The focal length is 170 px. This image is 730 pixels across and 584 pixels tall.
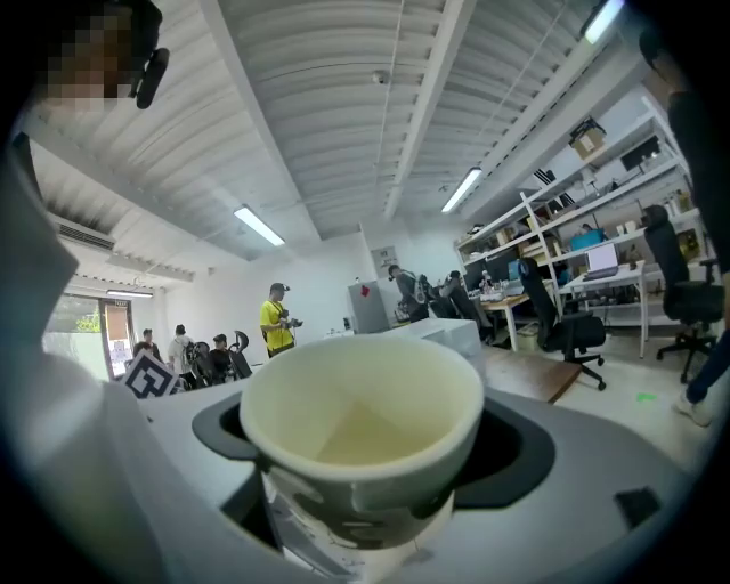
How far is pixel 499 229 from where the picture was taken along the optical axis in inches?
110.96

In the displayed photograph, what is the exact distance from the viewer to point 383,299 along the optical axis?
125.71 inches

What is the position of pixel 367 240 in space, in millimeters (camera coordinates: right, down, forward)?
(53, -1027, 3402)

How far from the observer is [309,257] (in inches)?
137.32

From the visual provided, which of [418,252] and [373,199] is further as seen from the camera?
[418,252]

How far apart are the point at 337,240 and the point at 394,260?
1.302 metres

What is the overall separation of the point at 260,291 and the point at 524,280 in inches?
164.11

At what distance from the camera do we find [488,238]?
329.2 cm

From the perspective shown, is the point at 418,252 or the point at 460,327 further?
the point at 418,252

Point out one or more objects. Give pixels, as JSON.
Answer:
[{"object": "cup", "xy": [363, 424]}]

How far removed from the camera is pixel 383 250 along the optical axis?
3.370 m

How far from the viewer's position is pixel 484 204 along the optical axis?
3018 millimetres

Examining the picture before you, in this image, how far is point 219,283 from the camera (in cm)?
330.5

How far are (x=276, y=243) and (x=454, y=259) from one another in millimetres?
3662

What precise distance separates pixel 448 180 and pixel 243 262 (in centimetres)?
459.8

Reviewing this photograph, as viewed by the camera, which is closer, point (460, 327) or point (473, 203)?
point (460, 327)

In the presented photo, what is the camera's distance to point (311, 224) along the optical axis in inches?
110.33

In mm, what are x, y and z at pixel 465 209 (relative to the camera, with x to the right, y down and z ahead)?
(2451, -1982, 3608)
